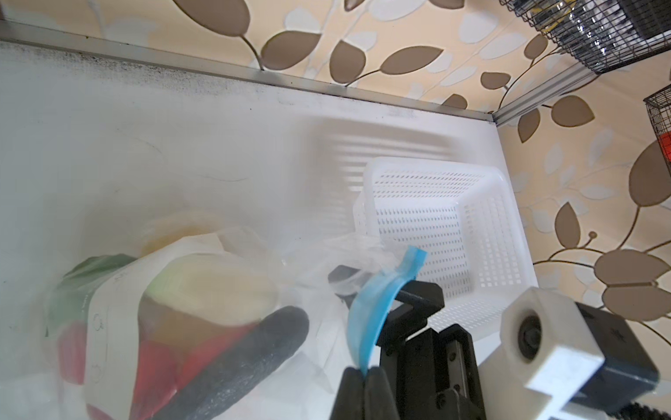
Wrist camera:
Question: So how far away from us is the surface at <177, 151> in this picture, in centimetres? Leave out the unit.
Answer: 39.5

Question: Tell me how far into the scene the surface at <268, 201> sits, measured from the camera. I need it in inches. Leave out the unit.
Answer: 17.0

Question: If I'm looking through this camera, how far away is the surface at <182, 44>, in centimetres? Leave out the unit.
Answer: 42.9

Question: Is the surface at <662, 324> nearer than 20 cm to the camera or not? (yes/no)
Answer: no

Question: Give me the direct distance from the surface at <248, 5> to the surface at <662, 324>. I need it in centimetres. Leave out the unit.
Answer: 94.2

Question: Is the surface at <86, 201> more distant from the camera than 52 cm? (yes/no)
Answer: no

